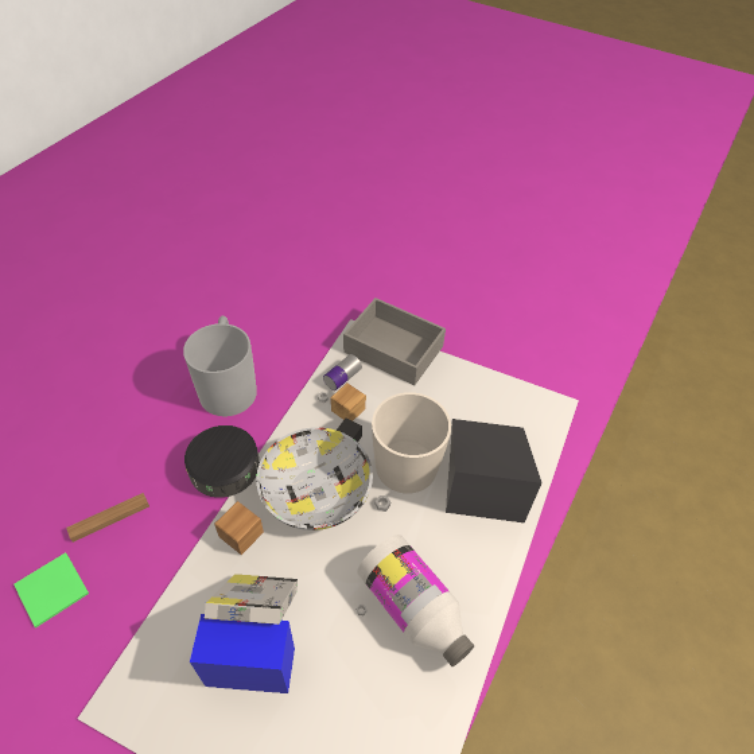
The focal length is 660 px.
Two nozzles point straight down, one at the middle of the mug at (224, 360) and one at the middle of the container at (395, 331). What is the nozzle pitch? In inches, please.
9.3 in
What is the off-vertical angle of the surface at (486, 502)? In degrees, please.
0°
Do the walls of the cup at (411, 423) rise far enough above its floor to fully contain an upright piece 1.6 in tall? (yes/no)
Yes
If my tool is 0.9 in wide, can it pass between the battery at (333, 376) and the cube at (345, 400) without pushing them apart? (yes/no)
No
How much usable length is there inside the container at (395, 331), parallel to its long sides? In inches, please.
4.2 in
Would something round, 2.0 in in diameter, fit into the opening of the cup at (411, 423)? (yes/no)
Yes
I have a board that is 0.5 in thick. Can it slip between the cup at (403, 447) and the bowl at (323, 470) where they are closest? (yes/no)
No
